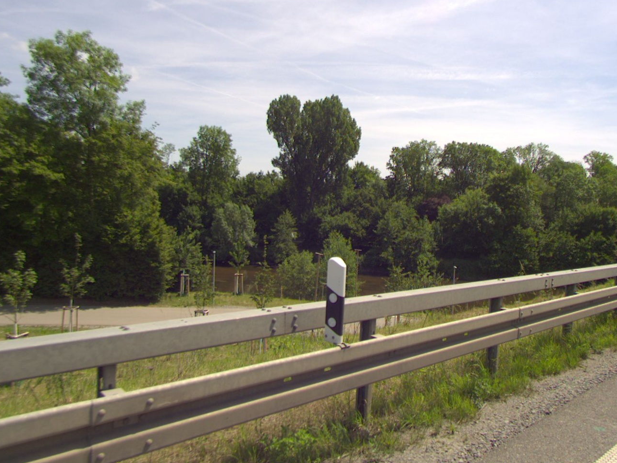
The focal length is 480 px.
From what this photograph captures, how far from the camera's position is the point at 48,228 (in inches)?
1337

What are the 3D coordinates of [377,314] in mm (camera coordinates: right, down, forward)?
(5361, 6116, 36592)

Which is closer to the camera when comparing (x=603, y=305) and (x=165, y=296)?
(x=603, y=305)

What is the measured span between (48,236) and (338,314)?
69.3 feet

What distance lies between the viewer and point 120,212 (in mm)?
35669

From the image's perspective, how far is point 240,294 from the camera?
4073cm

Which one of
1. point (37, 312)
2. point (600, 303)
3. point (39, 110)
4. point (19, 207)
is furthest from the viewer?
point (39, 110)

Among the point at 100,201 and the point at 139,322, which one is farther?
the point at 100,201

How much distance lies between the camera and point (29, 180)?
39178mm

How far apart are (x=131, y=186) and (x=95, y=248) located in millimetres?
7060

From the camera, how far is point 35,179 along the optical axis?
36.6 meters

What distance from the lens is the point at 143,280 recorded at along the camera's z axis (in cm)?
3626

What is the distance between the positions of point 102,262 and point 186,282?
7.02 meters

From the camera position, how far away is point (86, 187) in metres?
34.3

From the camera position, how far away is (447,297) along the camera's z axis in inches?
1706

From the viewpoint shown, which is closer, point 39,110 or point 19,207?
point 19,207

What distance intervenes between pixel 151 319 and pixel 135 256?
836cm

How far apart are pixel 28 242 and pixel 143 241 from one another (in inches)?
293

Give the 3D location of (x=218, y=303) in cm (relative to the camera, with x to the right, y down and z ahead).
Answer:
(-697, 535, 3721)

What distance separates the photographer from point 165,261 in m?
37.1

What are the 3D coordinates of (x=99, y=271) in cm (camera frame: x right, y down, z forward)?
(-1541, 286, 3554)

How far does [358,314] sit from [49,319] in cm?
2083

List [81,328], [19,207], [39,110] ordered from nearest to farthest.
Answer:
1. [81,328]
2. [19,207]
3. [39,110]
